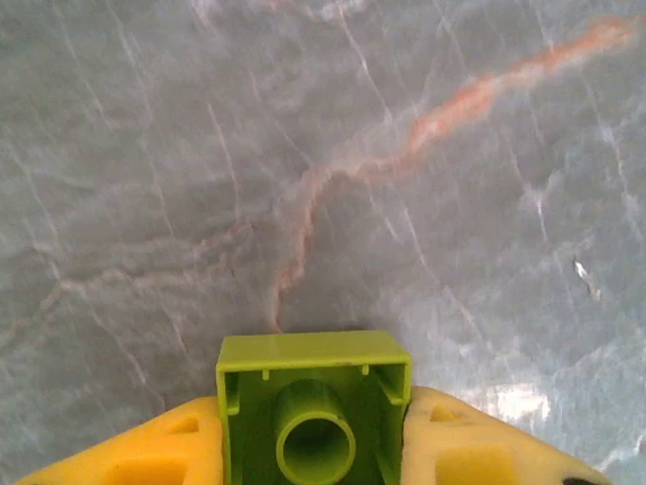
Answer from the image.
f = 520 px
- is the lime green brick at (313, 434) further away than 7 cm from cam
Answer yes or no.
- Yes
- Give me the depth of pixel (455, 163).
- The depth is 10.7 cm.
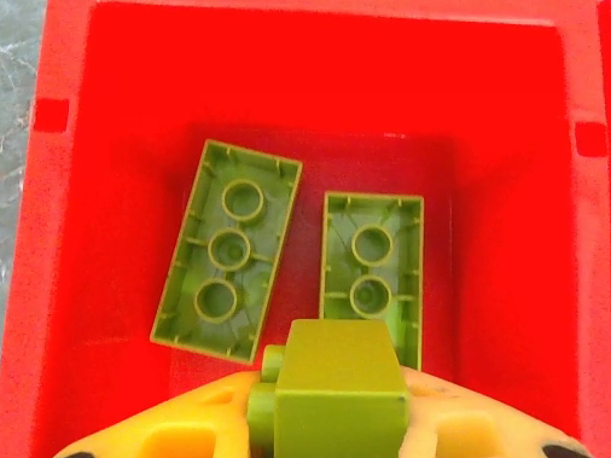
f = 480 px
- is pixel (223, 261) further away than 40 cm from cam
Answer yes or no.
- No
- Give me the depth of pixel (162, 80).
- The depth is 12.7 cm.
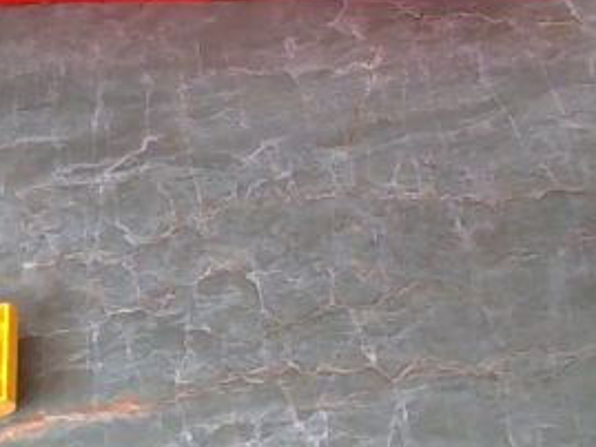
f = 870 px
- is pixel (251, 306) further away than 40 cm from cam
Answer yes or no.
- No
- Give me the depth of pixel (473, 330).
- The depth is 26.1 cm.
